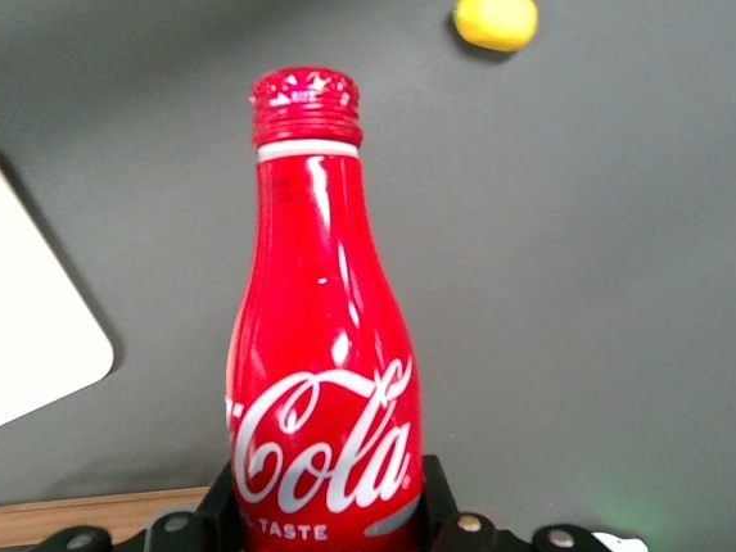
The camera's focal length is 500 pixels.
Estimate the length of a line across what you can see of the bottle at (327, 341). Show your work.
Real span ≈ 4.3 cm
Edges: (231, 344), (409, 339)
Apparent span = sqrt((409 - 231)^2 + (344 - 339)^2) = 178 px
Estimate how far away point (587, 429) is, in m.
0.64
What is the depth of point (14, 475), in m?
0.56
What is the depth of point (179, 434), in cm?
56.9
